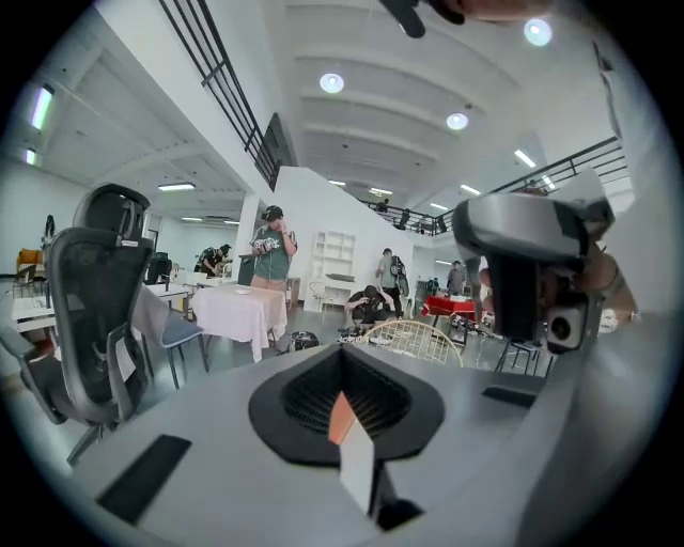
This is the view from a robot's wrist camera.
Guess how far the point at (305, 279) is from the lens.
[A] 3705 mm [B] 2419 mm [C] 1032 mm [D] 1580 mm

A

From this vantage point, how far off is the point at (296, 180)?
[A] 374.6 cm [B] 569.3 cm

A

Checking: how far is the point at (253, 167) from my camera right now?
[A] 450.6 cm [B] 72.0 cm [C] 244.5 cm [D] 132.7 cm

C

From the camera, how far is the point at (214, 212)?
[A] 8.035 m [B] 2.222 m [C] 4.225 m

C

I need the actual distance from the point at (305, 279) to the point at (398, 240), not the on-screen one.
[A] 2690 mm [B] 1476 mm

A

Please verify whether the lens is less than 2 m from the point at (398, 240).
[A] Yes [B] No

B

